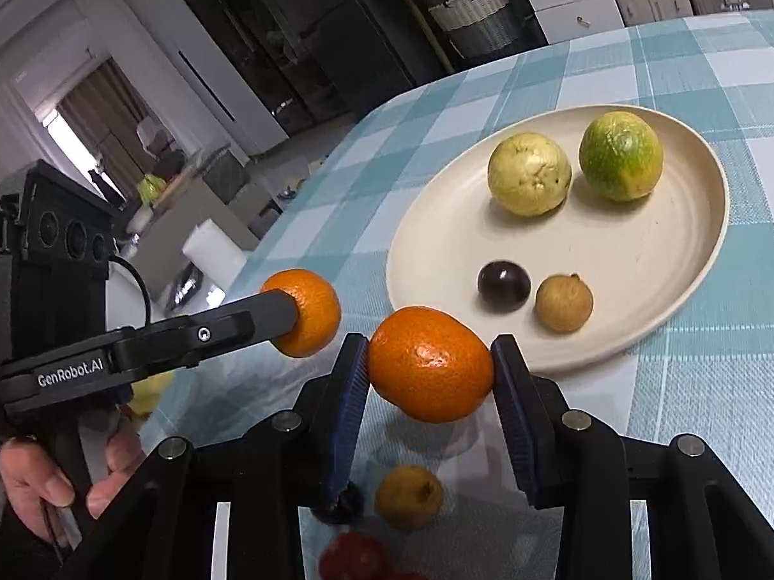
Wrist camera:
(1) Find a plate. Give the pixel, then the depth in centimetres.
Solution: (711, 219), 15.4 cm
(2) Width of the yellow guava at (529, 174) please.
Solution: Best guess: 4.8 cm.
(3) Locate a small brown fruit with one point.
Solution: (564, 304)
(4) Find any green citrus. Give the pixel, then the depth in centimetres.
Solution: (619, 155), 17.9 cm
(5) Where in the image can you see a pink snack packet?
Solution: I don't see any pink snack packet in this image.
